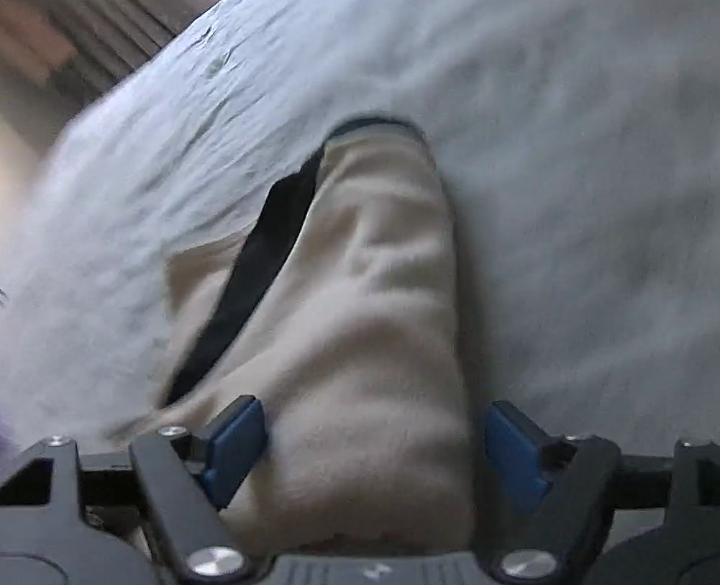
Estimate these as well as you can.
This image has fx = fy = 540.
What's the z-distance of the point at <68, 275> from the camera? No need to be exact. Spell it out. Twenty-five inches.
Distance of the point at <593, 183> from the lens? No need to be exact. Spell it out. Eight inches.
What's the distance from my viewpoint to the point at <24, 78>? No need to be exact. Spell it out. Eighty-five inches.
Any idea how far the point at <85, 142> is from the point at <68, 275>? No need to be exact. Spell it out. Thirty-two inches.
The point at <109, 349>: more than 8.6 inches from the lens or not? Yes.
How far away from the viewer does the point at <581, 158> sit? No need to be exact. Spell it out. Nine inches.
